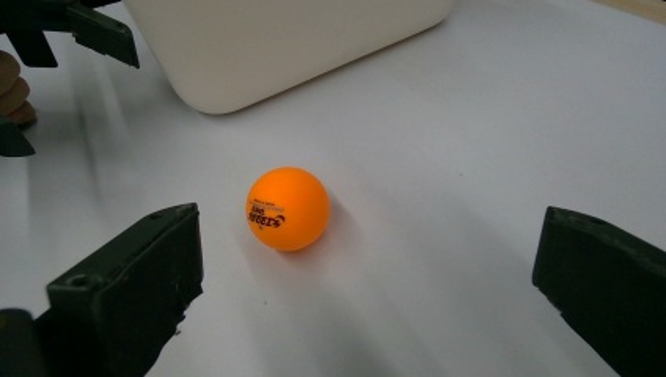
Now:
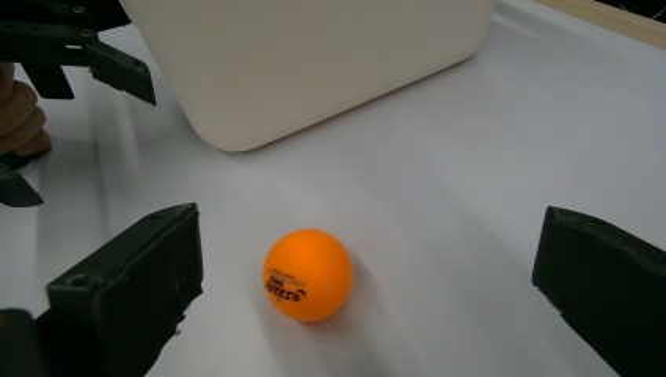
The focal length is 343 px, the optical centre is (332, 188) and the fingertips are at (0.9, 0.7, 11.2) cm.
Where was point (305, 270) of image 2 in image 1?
[284, 199]
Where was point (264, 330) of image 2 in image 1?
[249, 264]
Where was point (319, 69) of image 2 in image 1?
[294, 30]
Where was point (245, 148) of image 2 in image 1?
[227, 110]
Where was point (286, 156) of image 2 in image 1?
[267, 117]
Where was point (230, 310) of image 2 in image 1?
[217, 249]
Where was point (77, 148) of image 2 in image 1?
[63, 120]
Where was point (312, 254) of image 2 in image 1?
[291, 186]
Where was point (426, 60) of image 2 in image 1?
[398, 23]
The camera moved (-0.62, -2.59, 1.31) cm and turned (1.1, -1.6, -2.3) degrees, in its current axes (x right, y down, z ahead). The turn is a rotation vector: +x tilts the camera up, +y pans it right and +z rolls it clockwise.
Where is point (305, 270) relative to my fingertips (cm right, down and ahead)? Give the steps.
Same point in image 1: (284, 199)
Lens distortion: small
Corrected for the turn = (284, 199) rotated by (-1.1, 1.6, 2.3) degrees = (293, 204)
Parallax in y = 204 − 270 = -66 px
Pixels from centre = 204 − 188 = 16 px
Depth = (focal length × move down − pixels from centre × move ahead) ÷ parallax = (343 × (-2.59) − 16 × 1.31) ÷ (-66) = (-888.37 − 20.96) ÷ (-66) = -909.33 ÷ (-66) = 13.8 cm
Right of the camera = (x − centre x) × depth ÷ focal length = (305 − 332) × 13.8 ÷ 343 = -1.1 cm
Down from the camera = (y − centre y) × depth ÷ focal length = (270 − 188) × 13.8 ÷ 343 = 3.3 cm
Offset = (right, down, depth) − fingertips = (-1.1, 3.3, 13.8) − (0.9, 0.7, 11.2) = (-2.0, 2.6, 2.6) cm
Would the fingertips close on that exact spot? no
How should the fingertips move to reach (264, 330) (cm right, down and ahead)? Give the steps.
Same point in image 1: (249, 264)
Lens distortion: small
Corrected for the turn = (249, 264) rotated by (-1.1, 1.6, 2.3) degrees = (256, 267)
Parallax in y = 267 − 330 = -63 px
Pixels from centre = 267 − 188 = 79 px
Depth = (focal length × move down − pixels from centre × move ahead) ÷ parallax = (343 × (-2.59) − 79 × 1.31) ÷ (-63) = (-888.37 − 103.49) ÷ (-63) = -991.86 ÷ (-63) = 15.7 cm
Right of the camera = (x − centre x) × depth ÷ focal length = (264 − 332) × 15.7 ÷ 343 = -3.1 cm
Down from the camera = (y − centre y) × depth ÷ focal length = (330 − 188) × 15.7 ÷ 343 = 6.5 cm
Offset = (right, down, depth) − fingertips = (-3.1, 6.5, 15.7) − (0.9, 0.7, 11.2) = (-4.0, 5.8, 4.5) cm
Would the fingertips close on that exact spot? no
